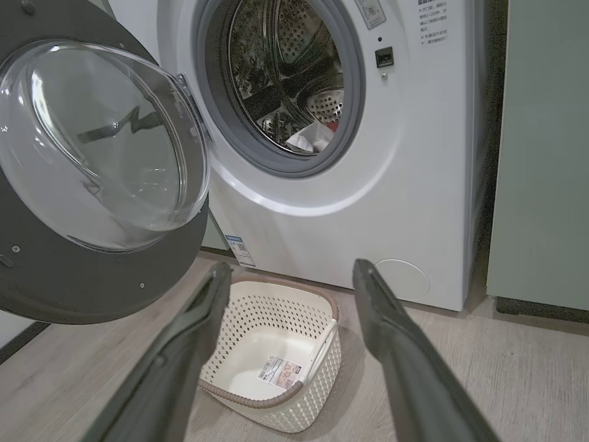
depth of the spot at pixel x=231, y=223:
79.7 cm
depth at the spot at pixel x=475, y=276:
63.1 cm
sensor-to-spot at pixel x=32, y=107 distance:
30.3 cm
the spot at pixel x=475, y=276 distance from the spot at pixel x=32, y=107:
77.2 cm
